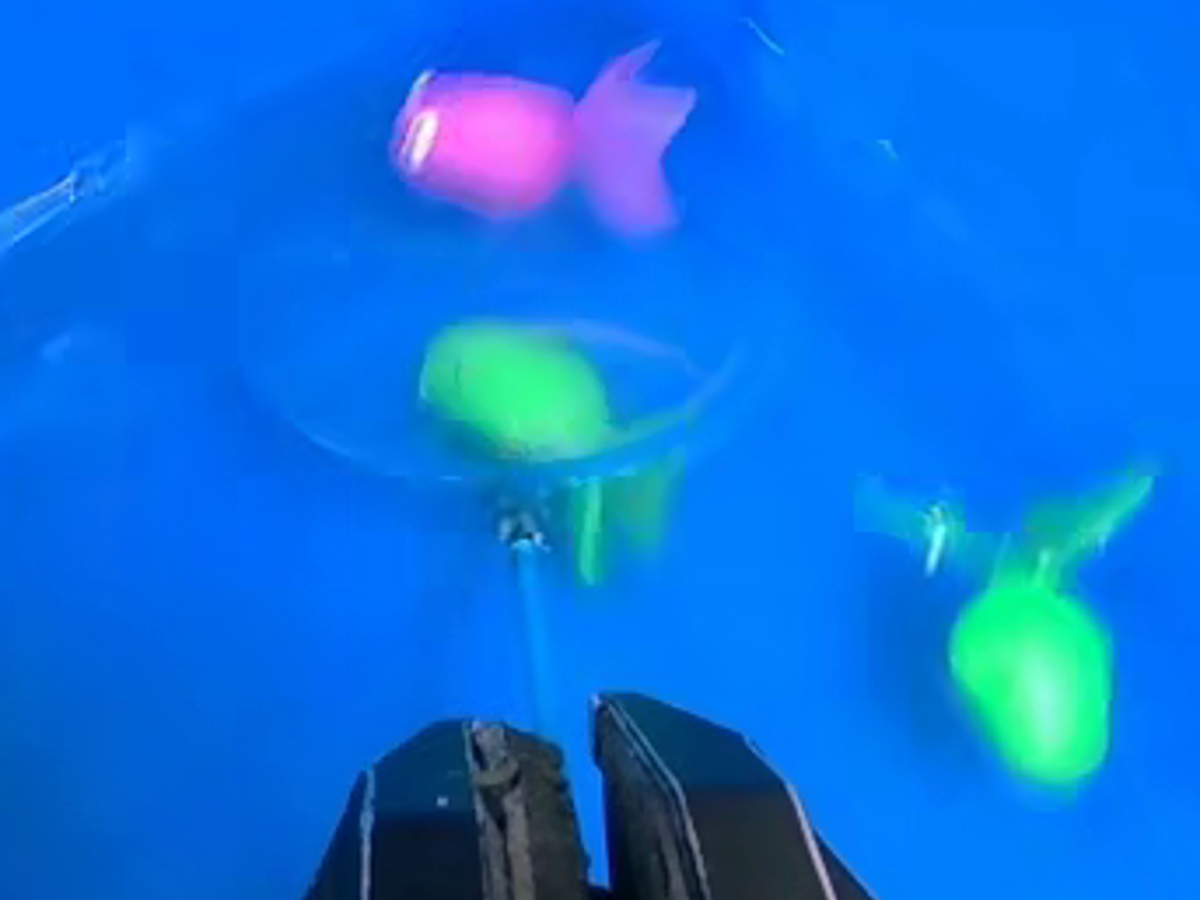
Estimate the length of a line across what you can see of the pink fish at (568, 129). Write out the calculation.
Physical span ~ 3.5 cm
Edge pixels: (401, 109), (664, 142)
Apparent span = sqrt((664 - 401)**2 + (142 - 109)**2) = 265 px
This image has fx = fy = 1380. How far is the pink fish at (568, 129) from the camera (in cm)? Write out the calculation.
Distance from the camera = focal length * physical span / apparent span = 1380 * 3.5 / 265 = 18.2 cm
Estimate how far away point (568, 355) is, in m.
0.17
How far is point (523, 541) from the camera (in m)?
0.16
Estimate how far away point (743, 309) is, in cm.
17.5
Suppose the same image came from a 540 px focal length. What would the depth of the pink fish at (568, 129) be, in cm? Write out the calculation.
Distance from the camera = focal length * physical span / apparent span = 540 * 3.5 / 265 = 7.1 cm
